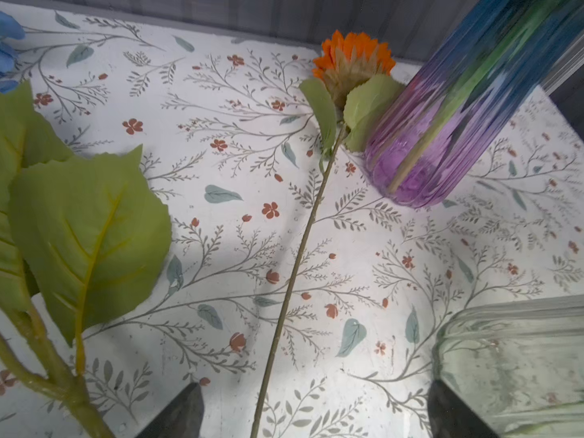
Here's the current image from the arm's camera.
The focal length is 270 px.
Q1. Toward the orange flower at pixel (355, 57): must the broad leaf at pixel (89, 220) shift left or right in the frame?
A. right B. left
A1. A

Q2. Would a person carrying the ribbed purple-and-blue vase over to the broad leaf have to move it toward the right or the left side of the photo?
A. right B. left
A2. B

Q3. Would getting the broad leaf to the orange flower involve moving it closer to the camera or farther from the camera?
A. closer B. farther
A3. B

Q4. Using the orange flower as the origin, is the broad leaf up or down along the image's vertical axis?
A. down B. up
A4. A

